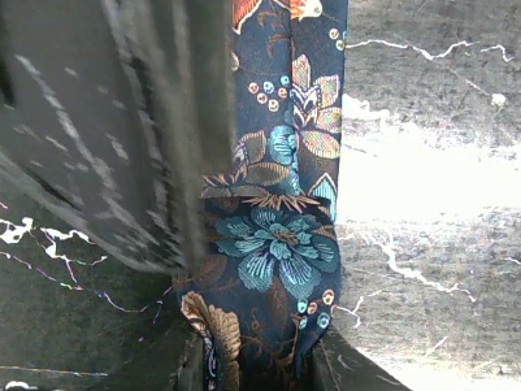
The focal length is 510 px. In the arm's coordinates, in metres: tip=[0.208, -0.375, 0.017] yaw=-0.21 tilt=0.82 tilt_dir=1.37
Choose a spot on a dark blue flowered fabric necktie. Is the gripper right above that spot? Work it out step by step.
Dark blue flowered fabric necktie: at (261, 298)
Spot straight below the gripper: (264, 315)
Error right in the picture: about 0.000 m
Error up in the picture: about 0.010 m
Picture right, in the arm's axes = (cos(yaw), sin(yaw)) = (cos(-0.21), sin(-0.21)) = (0.978, -0.208)
Picture up, in the arm's axes = (-sin(yaw), cos(yaw)) = (0.208, 0.978)
Move = error right * picture right + error up * picture up = 0.000 * (0.978, -0.208) + 0.010 * (0.208, 0.978) = (0.002, 0.010) m
Target = tip + move = (0.208, -0.375) + (0.002, 0.010) = (0.210, -0.365) m
Length of the move = sqrt(0.002^2 + 0.010^2) = 0.010 m
Lined up (within 0.02 m)? 0.010 < 0.02, so yes
